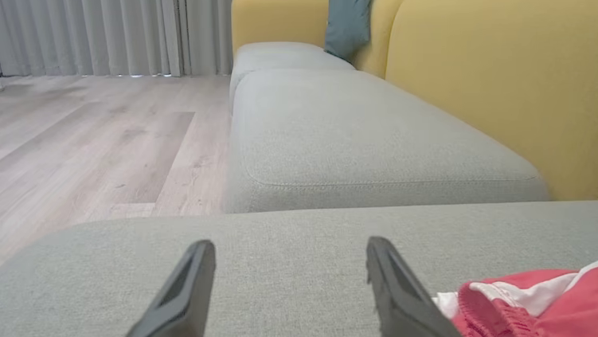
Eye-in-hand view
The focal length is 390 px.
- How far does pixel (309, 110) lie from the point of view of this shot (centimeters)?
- I'd say 91.4 centimeters.
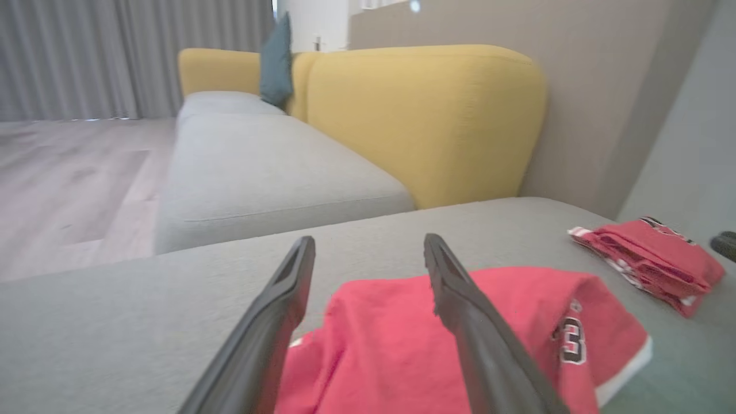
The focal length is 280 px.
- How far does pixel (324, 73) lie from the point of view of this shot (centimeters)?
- I'd say 125.6 centimeters.
